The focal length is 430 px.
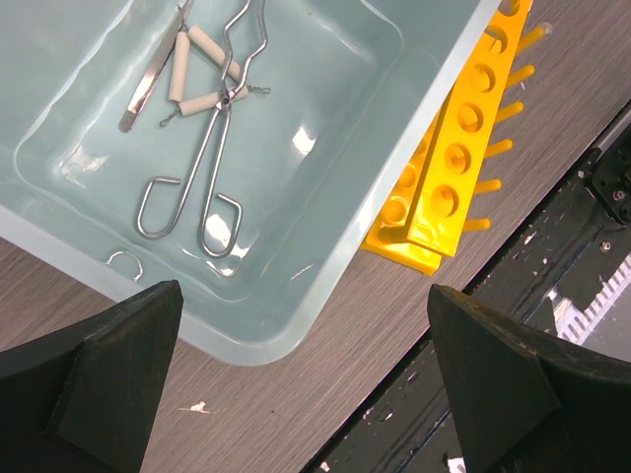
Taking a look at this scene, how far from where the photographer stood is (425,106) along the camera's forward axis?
22.9 centimetres

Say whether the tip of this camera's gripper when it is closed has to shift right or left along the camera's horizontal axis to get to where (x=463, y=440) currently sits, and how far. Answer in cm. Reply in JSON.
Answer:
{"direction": "right", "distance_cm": 4.5}

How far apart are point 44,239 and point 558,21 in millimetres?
507

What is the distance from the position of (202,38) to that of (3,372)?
314mm

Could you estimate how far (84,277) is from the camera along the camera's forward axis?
18.2 centimetres

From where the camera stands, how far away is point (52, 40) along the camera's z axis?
0.783 ft

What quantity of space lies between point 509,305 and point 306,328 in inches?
11.05

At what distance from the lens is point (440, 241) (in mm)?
290

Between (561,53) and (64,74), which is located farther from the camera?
(561,53)

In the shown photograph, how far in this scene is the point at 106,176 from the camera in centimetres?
31.5

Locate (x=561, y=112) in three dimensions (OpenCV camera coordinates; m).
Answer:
(0.254, -0.128, 0.439)

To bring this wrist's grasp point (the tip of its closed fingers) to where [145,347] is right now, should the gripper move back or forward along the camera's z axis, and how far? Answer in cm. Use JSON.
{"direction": "back", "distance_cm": 3.4}

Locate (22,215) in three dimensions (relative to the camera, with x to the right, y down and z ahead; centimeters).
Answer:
(-12.6, -0.9, 17.9)

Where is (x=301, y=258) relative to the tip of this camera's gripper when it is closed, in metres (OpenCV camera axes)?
(-0.004, -0.005, 0.106)

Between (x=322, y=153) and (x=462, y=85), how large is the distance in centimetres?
12.0

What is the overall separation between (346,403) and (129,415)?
0.285 meters

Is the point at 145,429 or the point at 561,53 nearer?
the point at 145,429

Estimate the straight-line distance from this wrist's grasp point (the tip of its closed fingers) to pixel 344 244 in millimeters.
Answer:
69

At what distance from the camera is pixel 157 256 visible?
1.046 ft

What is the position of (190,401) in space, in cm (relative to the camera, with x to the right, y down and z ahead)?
(-9.7, 12.9, 32.9)

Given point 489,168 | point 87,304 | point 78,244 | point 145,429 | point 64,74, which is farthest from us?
point 489,168

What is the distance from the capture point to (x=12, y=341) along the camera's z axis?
0.974 ft

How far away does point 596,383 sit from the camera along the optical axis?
0.062 metres

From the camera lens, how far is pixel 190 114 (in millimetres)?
333

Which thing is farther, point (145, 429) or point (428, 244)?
point (428, 244)

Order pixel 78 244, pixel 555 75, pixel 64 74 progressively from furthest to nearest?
pixel 555 75 > pixel 64 74 > pixel 78 244

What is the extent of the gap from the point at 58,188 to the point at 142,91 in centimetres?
9.5
